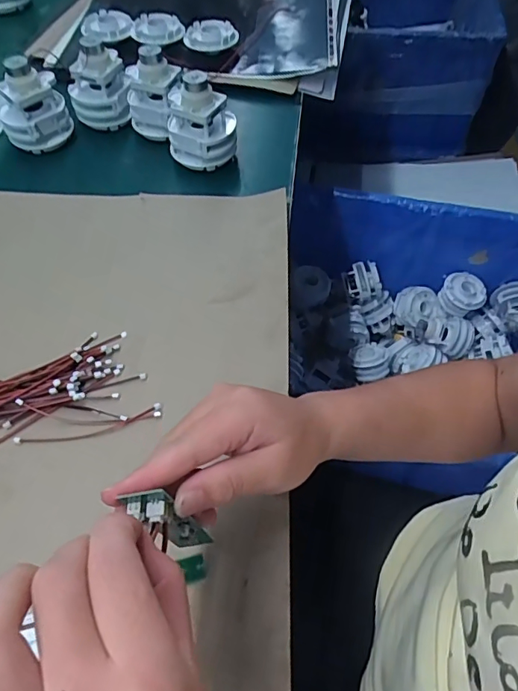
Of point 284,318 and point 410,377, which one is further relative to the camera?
point 284,318

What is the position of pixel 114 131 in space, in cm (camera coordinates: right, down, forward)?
(-16.3, -24.2, 55.2)

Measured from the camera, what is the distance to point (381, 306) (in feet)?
2.789

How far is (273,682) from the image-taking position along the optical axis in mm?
270

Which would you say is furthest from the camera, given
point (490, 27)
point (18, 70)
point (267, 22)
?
point (490, 27)

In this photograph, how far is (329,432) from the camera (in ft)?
0.922

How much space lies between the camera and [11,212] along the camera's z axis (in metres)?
0.475

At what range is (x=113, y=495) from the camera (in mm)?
215

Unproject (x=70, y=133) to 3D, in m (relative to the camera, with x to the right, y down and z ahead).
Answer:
(-0.208, -0.235, 0.539)

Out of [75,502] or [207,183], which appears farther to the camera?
[207,183]

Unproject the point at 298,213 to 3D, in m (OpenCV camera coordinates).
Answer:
(0.065, -0.215, 0.793)

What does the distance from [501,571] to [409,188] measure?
3.786ft

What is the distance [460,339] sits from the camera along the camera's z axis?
79.3 cm

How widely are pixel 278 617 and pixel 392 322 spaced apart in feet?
2.170

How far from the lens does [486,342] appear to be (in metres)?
0.803

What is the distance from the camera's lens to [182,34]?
0.596m

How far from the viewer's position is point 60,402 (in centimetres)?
36.5

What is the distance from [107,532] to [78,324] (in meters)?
0.325

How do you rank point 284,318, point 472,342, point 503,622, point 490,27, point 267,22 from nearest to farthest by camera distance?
1. point 503,622
2. point 284,318
3. point 267,22
4. point 472,342
5. point 490,27

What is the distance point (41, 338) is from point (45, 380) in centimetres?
10.8

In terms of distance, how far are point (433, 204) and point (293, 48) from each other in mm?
296

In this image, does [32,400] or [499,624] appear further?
[32,400]

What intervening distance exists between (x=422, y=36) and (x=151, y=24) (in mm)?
602
